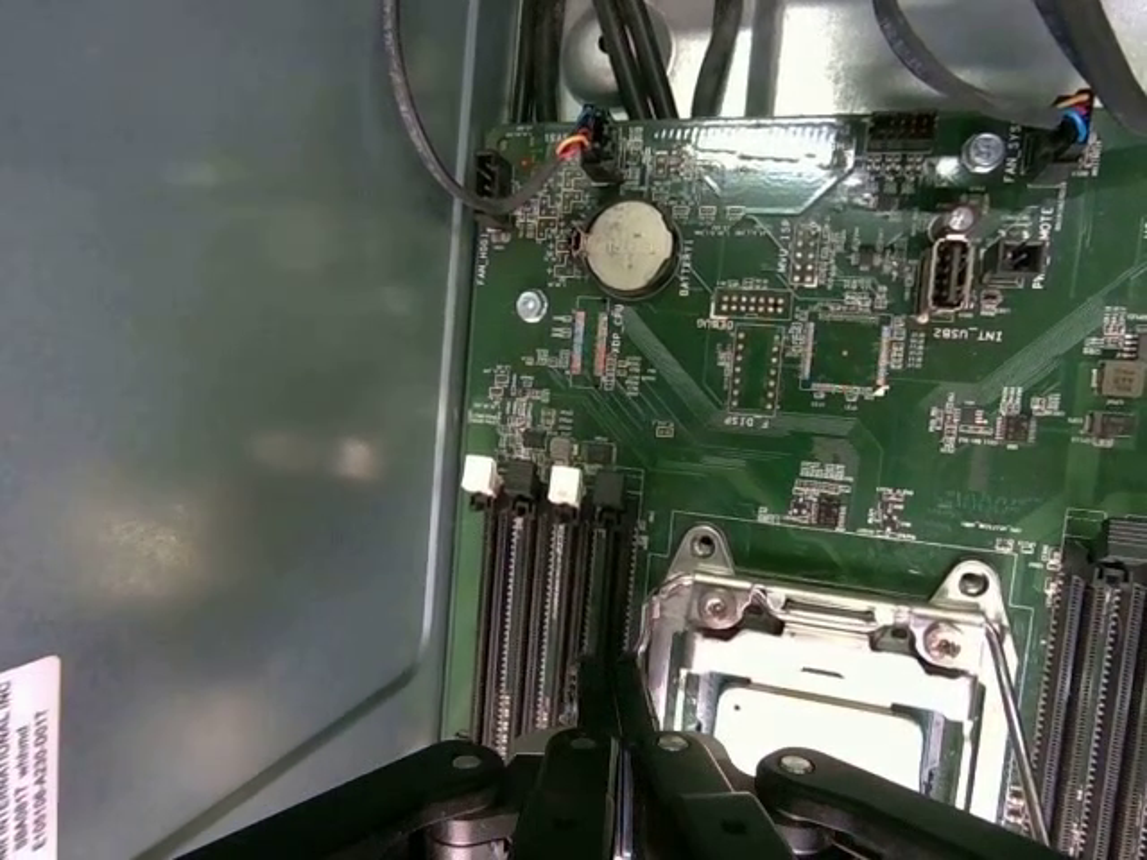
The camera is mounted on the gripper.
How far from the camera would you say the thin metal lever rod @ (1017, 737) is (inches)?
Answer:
5.6 in
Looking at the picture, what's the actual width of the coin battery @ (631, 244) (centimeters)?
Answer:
2.1 cm
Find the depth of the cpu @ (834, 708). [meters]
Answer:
0.148 m
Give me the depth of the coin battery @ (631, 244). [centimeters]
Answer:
15.8 cm
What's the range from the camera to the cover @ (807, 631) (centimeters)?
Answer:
15.0 cm
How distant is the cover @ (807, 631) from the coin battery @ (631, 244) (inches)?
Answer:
3.6 in
